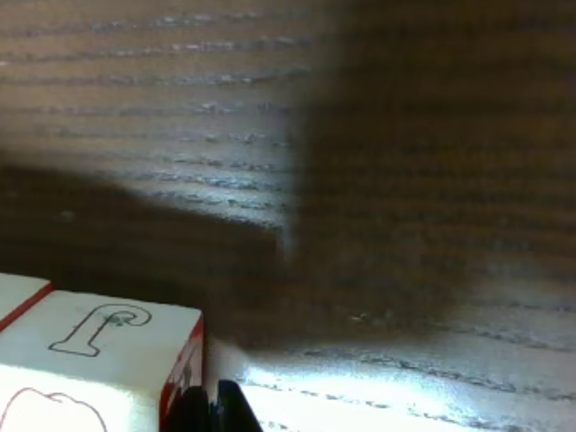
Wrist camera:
Question: From the camera, how far is the point at (x=383, y=69), in inches? Leave out the unit.
Answer: 3.5

Question: From the camera, how far is the point at (x=132, y=123), in inches? Leave out the unit.
Answer: 3.9

Question: From the camera, how far is the point at (x=120, y=330), in inches? Leave out the unit.
Answer: 3.5

Question: From the camera, how far is the point at (x=2, y=330), in inches? Leave out the unit.
Answer: 3.3

Question: From the camera, how far is the point at (x=554, y=287), in inches? Leave out the unit.
Answer: 3.7

Question: From the camera, how far is the point at (x=405, y=142), in inches? Leave out the unit.
Answer: 3.6

Question: 5 inches — is the point at (x=342, y=5) closer than that to the camera? Write 1 for yes and 0 for no.
Answer: 1

